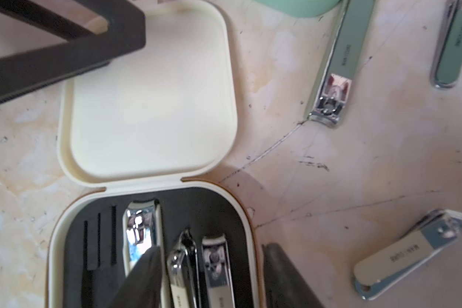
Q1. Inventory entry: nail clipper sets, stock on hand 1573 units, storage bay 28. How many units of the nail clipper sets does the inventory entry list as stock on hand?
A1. The entry lists 1573 units in stock.

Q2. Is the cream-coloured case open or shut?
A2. The case is open.

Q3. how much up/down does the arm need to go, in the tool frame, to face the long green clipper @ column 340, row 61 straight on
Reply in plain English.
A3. Roughly 57 millimetres up.

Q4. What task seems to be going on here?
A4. Grooming tools such as nail clippers seem to be getting put into or taken out of a case.

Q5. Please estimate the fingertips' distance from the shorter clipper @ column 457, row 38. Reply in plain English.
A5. About 174 millimetres.

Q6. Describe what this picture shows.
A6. A cream case with a dark lining holds several metal tools, with green-and-silver grooming tools lying around it on a pale, marbled surface and dark gripper parts at the edges of the view.

